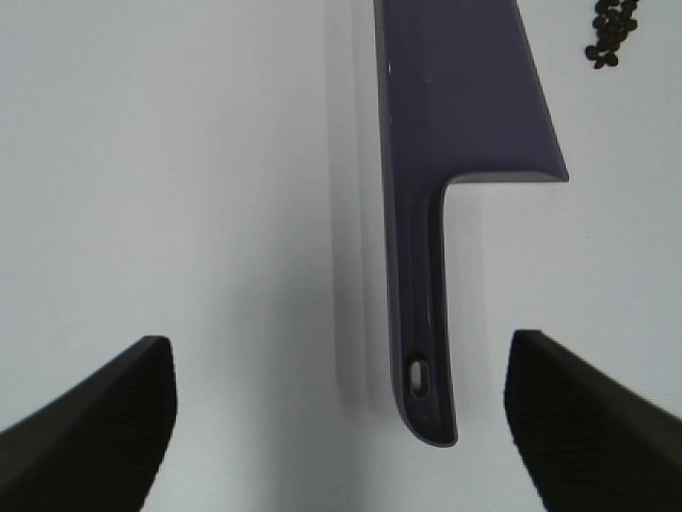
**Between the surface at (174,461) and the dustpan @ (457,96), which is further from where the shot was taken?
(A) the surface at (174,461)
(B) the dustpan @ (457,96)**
B

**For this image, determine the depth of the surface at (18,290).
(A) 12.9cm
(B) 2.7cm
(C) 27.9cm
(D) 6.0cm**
C

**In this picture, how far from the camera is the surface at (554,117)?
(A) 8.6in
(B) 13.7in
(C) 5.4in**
B

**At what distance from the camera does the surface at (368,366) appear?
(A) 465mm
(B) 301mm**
B

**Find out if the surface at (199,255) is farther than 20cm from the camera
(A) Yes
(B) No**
A

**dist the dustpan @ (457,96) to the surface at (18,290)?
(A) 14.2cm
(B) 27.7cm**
B

